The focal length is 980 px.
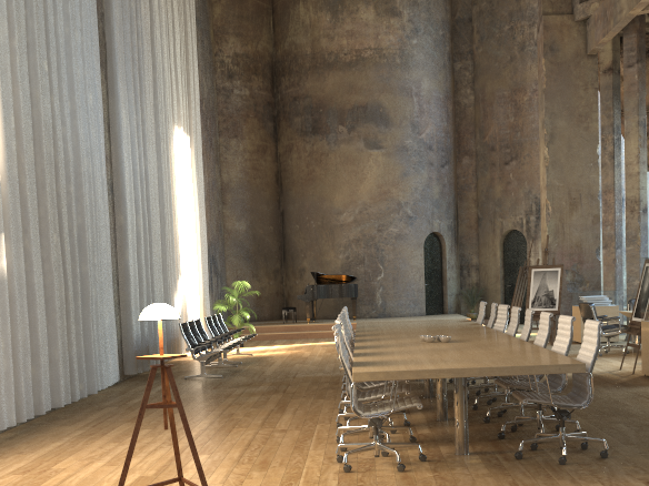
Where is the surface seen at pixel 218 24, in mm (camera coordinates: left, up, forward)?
(2726, 5638, 26858)

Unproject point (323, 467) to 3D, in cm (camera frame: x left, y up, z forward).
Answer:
(1, -167, 714)

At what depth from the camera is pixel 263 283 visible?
27.2 metres

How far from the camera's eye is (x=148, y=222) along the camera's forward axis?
16330mm

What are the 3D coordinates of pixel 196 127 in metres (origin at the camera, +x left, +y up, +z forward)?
(2.73, 2.45, 21.80)

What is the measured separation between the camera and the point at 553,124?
19.7m

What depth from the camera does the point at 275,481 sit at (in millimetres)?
6734

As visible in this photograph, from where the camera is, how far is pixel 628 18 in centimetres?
1698

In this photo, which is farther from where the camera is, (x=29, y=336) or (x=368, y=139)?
(x=368, y=139)

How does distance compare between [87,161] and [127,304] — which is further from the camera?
[127,304]

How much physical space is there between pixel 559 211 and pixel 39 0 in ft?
37.6

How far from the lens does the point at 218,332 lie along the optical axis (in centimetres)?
1775

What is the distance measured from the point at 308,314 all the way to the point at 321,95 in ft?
19.8

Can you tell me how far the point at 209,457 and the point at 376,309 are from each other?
18.5 metres

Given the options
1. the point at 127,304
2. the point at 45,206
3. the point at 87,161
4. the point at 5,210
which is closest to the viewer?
the point at 5,210

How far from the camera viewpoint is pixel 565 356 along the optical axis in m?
7.10

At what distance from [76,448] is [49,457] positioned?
42cm

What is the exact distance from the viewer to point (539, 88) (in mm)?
20195

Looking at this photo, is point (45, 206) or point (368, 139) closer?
point (45, 206)

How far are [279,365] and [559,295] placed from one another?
5418 mm

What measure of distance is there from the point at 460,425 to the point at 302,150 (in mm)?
20097

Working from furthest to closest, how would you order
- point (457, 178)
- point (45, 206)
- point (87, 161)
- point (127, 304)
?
point (457, 178)
point (127, 304)
point (87, 161)
point (45, 206)

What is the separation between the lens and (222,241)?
26.3 metres
